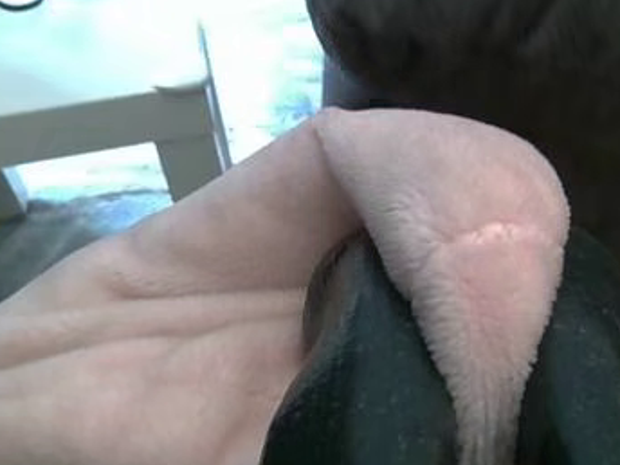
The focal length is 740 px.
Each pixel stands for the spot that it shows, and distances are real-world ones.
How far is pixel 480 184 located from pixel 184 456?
5.0 cm

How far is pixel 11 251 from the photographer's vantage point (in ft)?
3.048

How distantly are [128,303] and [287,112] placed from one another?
0.989 metres

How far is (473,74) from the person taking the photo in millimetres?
262

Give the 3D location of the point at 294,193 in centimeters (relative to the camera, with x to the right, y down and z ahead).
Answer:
(-0.2, -0.6, 10.4)

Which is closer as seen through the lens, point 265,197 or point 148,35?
point 265,197

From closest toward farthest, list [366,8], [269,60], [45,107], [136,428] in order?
[136,428] < [366,8] < [45,107] < [269,60]

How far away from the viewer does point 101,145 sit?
1.909 ft

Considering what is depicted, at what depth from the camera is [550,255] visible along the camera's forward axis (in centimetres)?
6.5

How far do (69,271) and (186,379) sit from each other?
39mm

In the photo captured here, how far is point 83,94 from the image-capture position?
1.844 ft

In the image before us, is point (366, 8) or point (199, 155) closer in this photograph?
point (366, 8)

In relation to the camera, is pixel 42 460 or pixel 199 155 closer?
pixel 42 460

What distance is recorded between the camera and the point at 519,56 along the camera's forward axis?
0.829 ft

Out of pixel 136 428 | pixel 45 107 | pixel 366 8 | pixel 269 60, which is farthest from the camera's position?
pixel 269 60

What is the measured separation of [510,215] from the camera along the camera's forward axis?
66 millimetres

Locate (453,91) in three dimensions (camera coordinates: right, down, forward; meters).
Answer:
(0.054, -0.054, 0.270)

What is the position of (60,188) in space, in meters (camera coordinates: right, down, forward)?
(-0.322, -0.059, 0.996)

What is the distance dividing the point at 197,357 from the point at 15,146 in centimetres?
51.7

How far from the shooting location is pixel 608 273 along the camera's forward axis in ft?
0.230

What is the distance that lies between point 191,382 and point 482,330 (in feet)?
0.171

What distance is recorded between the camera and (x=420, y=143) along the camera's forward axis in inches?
2.99

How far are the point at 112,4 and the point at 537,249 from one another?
65.7 centimetres
